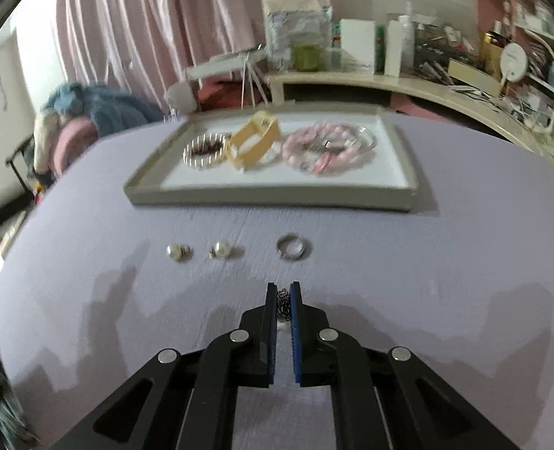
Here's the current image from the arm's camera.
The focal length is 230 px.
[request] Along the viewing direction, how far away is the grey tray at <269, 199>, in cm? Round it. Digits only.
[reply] 20
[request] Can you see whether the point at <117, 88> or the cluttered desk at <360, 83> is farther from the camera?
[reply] point at <117, 88>
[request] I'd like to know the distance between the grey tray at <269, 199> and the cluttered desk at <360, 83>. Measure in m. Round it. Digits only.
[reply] 0.57
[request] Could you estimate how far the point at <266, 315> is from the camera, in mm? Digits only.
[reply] 87
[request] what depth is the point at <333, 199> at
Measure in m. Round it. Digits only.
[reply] 0.18
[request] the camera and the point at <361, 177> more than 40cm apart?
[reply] No
